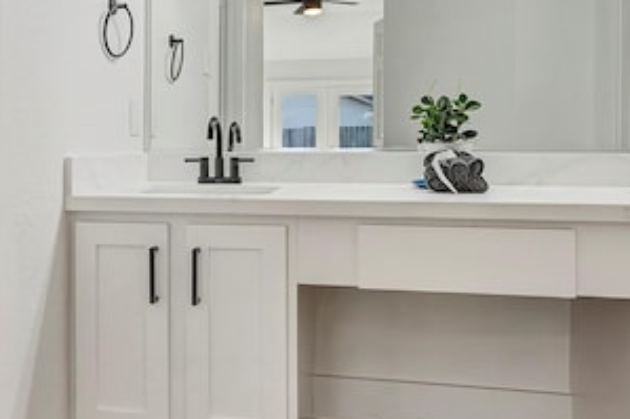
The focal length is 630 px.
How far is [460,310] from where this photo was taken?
2.22 meters

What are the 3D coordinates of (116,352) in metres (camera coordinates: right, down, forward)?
(-0.54, 0.38, 1.68)

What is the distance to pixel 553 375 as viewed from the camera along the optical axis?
222 cm

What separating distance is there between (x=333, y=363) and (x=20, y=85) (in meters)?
1.42

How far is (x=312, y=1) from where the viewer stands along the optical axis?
218cm

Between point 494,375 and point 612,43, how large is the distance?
1.14m

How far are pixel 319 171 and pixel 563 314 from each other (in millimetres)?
913

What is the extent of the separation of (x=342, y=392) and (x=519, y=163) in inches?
38.7

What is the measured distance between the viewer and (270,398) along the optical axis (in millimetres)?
1663

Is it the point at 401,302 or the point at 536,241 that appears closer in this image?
the point at 536,241

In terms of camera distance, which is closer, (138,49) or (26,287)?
(26,287)

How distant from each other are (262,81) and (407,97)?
0.51 metres

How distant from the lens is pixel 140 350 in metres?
1.67

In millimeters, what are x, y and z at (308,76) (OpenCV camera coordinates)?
(-30, -471, 2202)

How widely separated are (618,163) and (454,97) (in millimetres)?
543

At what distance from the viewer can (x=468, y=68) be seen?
85.7 inches

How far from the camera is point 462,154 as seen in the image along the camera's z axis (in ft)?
6.52

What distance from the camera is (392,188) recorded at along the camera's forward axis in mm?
2137

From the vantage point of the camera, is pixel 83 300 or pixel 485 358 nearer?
pixel 83 300

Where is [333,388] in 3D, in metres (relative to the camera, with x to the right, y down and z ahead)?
(0.05, 0.61, 2.28)

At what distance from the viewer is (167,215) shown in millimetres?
1654
